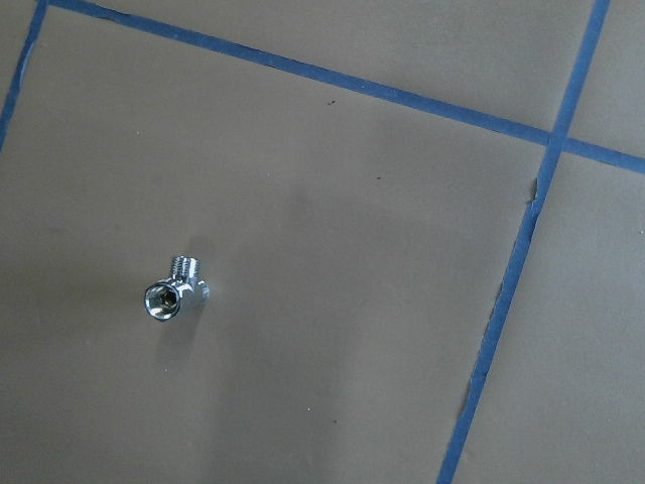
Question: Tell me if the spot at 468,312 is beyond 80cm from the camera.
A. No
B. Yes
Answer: A

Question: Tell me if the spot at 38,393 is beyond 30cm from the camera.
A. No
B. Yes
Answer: B

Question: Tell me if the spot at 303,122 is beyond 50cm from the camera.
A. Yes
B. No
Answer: B

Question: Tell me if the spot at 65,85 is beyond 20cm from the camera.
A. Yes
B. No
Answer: A

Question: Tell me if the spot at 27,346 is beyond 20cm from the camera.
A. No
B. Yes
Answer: B

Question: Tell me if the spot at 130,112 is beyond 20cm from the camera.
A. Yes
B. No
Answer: A

